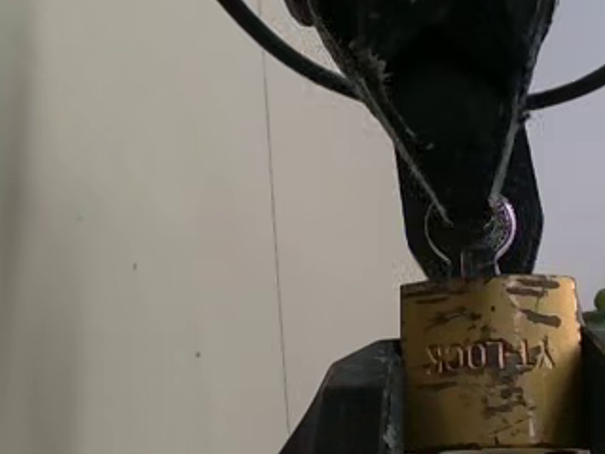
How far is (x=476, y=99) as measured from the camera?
0.305 feet

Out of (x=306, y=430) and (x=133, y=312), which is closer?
(x=306, y=430)

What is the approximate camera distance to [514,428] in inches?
3.37

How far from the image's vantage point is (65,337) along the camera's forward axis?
259mm

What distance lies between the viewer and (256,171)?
45.6 centimetres

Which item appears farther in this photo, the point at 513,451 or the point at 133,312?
the point at 133,312

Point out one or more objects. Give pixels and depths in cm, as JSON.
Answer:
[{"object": "brass padlock", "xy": [488, 361], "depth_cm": 9.0}]

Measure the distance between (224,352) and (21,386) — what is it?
12.3 centimetres

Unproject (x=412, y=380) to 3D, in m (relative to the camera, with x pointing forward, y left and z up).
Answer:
(0.092, -0.014, -0.019)

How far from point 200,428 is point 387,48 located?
246 millimetres

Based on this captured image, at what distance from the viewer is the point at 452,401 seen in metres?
0.09

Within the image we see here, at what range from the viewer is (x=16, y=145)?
27.6 centimetres

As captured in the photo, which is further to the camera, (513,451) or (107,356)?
(107,356)

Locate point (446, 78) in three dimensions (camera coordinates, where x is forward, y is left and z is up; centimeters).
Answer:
(9.2, -1.8, 1.8)

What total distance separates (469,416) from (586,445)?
0.01 meters

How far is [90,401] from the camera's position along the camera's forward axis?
0.26m

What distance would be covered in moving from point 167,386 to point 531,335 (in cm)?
22.8

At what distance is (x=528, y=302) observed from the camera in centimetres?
9.2
